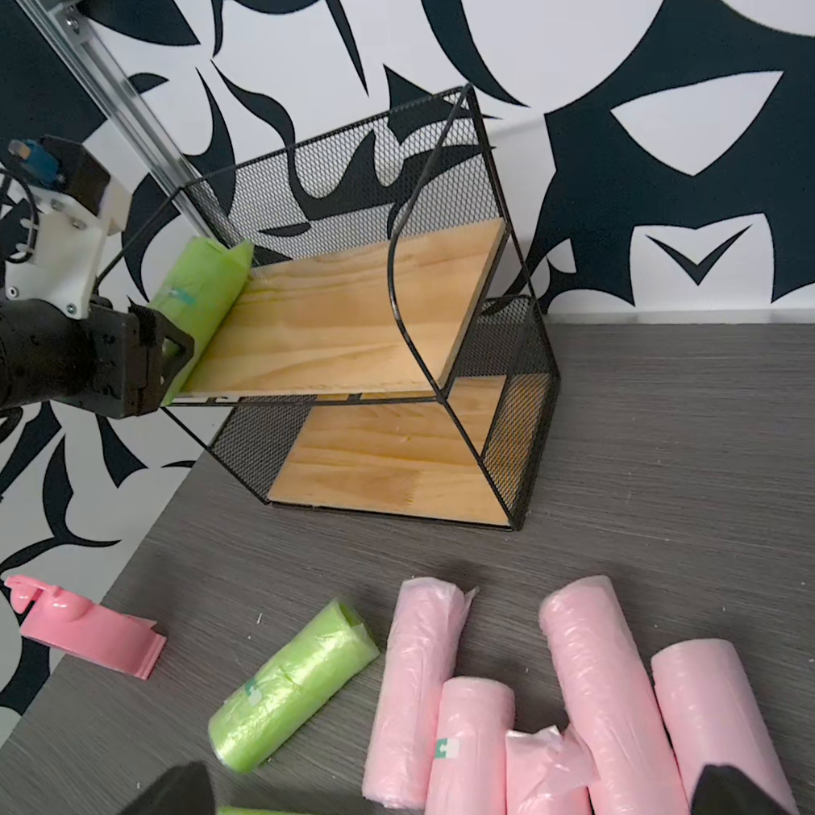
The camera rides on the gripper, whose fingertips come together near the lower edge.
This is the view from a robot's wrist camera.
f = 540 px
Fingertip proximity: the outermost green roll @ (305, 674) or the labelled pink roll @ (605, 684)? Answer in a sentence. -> It's the labelled pink roll that's closer.
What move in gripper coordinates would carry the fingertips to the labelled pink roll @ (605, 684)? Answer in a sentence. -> The fingertips will meet the labelled pink roll @ (605, 684) after a gripper-frame move of 8.3 cm to the right, 15.5 cm down and 17.5 cm forward.
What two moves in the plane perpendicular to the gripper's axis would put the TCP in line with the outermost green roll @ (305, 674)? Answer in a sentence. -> The gripper should go 12.0 cm to the left and 21.5 cm down.
